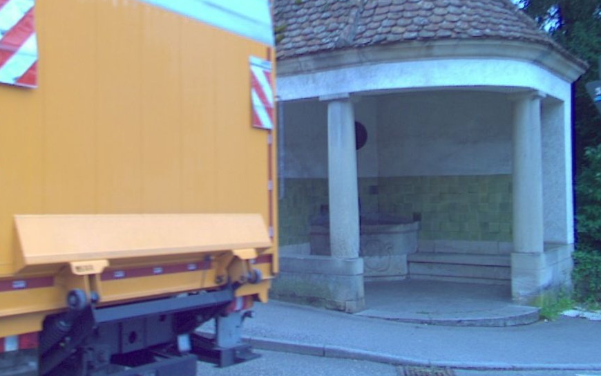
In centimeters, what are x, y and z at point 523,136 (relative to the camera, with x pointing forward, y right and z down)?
(957, 279, -65)

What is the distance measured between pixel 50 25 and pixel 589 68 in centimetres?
1050

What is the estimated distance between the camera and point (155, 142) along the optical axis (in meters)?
2.72

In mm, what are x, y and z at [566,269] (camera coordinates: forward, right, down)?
(10478, 3595, 1095)

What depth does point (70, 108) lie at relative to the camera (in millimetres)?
2315

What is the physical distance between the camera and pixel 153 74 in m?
2.73

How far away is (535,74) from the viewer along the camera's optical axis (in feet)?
30.3

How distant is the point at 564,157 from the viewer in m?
11.0

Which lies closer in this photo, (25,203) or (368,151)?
(25,203)

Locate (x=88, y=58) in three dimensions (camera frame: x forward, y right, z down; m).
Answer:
(2.46, -0.78, -0.47)

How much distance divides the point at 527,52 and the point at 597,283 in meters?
3.88

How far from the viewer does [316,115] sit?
392 cm

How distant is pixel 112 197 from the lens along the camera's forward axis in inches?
98.9

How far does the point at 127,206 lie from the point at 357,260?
69.5 inches

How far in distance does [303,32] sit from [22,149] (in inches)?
74.3

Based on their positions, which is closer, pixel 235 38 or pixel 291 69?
pixel 235 38

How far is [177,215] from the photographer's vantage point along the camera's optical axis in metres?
2.79

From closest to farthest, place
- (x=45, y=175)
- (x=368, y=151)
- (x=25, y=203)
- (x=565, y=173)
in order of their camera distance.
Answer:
(x=45, y=175), (x=25, y=203), (x=368, y=151), (x=565, y=173)

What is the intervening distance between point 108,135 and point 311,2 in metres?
1.85

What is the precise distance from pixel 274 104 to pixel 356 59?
1050 millimetres

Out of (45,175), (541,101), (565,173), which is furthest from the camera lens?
(565,173)

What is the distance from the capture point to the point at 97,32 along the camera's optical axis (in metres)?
2.45

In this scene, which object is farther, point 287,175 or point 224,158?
point 287,175
